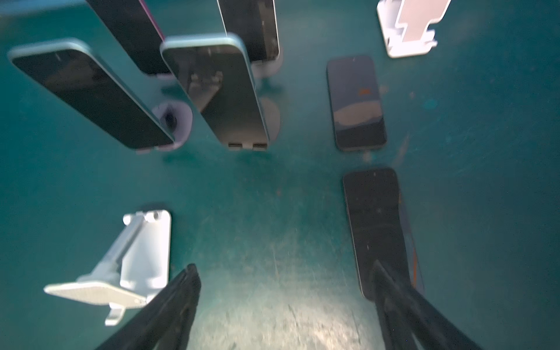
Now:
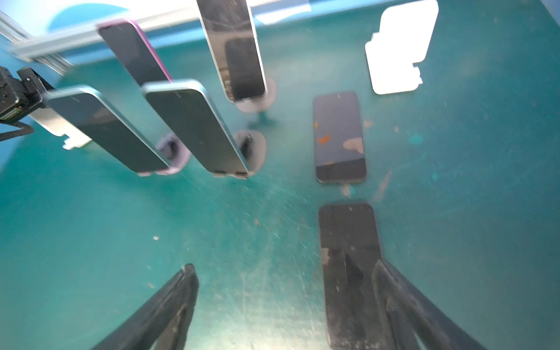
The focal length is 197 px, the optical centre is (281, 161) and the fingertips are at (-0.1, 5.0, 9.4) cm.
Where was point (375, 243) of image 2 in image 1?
[399, 204]
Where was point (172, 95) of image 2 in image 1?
[201, 52]
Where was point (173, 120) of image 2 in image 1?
[195, 82]
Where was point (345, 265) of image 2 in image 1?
[373, 226]
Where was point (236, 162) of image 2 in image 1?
[258, 132]
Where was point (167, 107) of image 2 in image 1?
[190, 66]
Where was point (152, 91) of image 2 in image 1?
[174, 47]
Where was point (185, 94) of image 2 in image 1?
[217, 51]
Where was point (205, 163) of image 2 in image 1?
[220, 135]
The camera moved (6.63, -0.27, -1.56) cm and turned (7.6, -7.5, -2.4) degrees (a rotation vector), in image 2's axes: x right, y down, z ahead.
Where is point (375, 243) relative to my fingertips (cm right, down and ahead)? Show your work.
Same point in image 1: (399, 204)
Lens distortion: small
Corrected for the turn = (399, 204) rotated by (-7.6, 7.5, 2.4) degrees = (441, 244)
Parallax in x = 441 - 375 = 66 px
Pixels from centre = 441 - 281 = 160 px
Depth = (focal length × move right - pixels from centre × move ahead) / parallax = (197 × 6.63 - 160 × (-1.56)) / 66 = (1306.11 - (-249.6)) / 66 = 1555.71 / 66 = 23.6 cm
Right of the camera ≈ 11.2 cm
Down from the camera ≈ 9.3 cm
From the fingertips = (right, down, depth) - fingertips = (11.2, 9.3, 23.6) - (-0.1, 5.0, 9.4) = (11.3, 4.3, 14.2) cm
Between the fingers? no
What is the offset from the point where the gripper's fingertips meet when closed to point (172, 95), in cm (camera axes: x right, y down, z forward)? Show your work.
Same point in image 1: (201, 52)
Lens distortion: small
Corrected for the turn = (201, 52) rotated by (-7.6, 7.5, 2.4) degrees = (237, 85)
Parallax in x = 237 - 172 = 65 px
Pixels from centre = 237 - 281 = -44 px
Depth = (focal length × move right - pixels from centre × move ahead) / parallax = (197 × 6.63 - (-44) × (-1.56)) / 65 = (1306.11 - 68.64) / 65 = 1237.47 / 65 = 19.0 cm
Right of the camera ≈ -10.5 cm
Down from the camera ≈ -6.0 cm
From the fingertips = (right, down, depth) - fingertips = (-10.5, -6.0, 19.0) - (-0.1, 5.0, 9.4) = (-10.4, -11.0, 9.6) cm
Between the fingers? no
